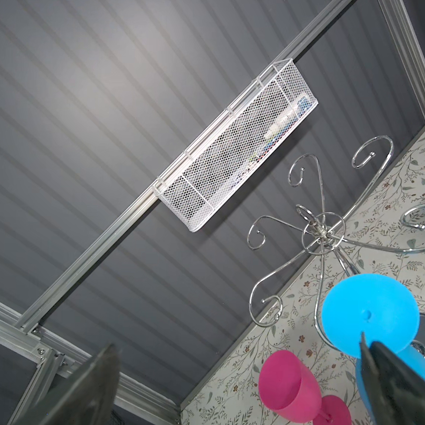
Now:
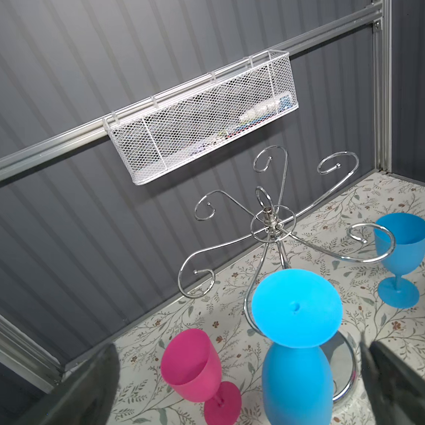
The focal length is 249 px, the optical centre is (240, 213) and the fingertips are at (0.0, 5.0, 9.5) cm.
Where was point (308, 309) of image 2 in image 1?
[381, 314]
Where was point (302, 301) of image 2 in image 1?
[372, 307]
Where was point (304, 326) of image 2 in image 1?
[381, 333]
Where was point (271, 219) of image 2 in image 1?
[319, 230]
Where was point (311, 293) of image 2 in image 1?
[378, 296]
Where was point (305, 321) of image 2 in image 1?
[381, 327]
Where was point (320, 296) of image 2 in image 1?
[389, 297]
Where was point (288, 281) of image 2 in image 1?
[349, 291]
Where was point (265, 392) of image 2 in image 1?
[366, 404]
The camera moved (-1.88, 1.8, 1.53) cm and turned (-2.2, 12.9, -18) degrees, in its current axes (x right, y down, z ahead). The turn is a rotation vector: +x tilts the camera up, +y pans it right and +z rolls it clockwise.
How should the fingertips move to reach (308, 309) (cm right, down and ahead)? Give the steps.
Same point in image 1: (381, 314)
Lens distortion: small
Corrected for the turn = (381, 314) rotated by (2.2, -12.9, 18) degrees = (282, 322)
Disparity in x = 282 − 308 = -26 px
Pixels from centre = 282 − 240 = 42 px
Depth = (focal length × move right − pixels from centre × move ahead) / disparity = (249 × (-1.88) − 42 × 1.53) / (-26) = (-468.12 − 64.26) / (-26) = -532.38 / (-26) = 20.5 cm
Right of the camera ≈ 5.6 cm
Down from the camera ≈ 7.3 cm
From the fingertips = (right, down, depth) − fingertips = (5.6, 7.3, 20.5) − (0.0, 5.0, 9.5) = (5.6, 2.3, 11.0) cm
Between the fingers? no
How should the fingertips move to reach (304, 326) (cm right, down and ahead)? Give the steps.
Same point in image 1: (381, 333)
Lens distortion: small, but non-square pixels can throw off triangulation
Estimated depth ≈ 19.8 cm
Right of the camera ≈ 5.1 cm
Down from the camera ≈ 8.4 cm
From the fingertips = (right, down, depth) − fingertips = (5.1, 8.4, 19.8) − (0.0, 5.0, 9.5) = (5.1, 3.4, 10.3) cm
Between the fingers? no
